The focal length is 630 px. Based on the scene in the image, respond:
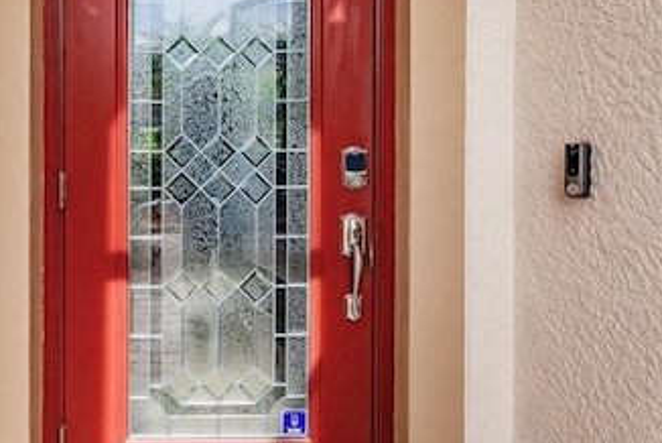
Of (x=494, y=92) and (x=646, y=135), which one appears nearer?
(x=646, y=135)

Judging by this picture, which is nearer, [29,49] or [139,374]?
[29,49]

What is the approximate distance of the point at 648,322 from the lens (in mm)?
1205

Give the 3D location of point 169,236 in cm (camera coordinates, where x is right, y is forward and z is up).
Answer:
(-44, 170, -4)

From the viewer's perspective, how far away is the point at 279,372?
70.8 inches

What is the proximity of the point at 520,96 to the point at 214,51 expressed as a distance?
2.58 ft

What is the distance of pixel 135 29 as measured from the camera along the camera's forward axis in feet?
5.24

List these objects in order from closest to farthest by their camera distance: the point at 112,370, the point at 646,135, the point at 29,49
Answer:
the point at 646,135 < the point at 29,49 < the point at 112,370

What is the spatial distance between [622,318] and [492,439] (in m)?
0.64

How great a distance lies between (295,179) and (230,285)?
13.4 inches

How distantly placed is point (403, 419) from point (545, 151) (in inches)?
30.6

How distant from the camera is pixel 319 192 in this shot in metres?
1.73

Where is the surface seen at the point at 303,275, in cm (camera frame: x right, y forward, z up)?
(-8, 177, -14)

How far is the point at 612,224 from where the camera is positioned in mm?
1304

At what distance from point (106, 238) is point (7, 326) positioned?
1.08 ft

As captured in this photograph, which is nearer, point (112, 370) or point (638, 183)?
point (638, 183)

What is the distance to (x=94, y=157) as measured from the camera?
162cm

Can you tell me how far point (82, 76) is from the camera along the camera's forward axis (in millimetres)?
1580

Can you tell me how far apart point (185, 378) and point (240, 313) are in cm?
24

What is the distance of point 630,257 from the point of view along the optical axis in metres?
1.25

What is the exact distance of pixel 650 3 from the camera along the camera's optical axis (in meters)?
1.16

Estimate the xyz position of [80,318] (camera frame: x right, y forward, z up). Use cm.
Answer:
(-69, 168, -26)

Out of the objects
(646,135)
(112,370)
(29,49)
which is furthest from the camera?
(112,370)
